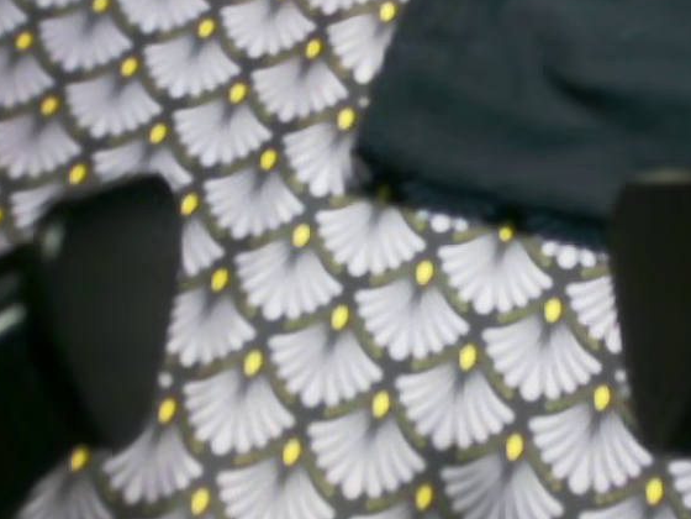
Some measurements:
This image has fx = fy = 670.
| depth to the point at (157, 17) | 23.3 cm. |
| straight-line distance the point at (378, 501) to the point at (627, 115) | 13.6 cm. |
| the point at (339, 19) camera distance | 22.3 cm. |
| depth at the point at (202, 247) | 21.0 cm. |
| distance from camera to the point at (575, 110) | 20.2 cm. |
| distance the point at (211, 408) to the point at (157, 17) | 13.2 cm. |
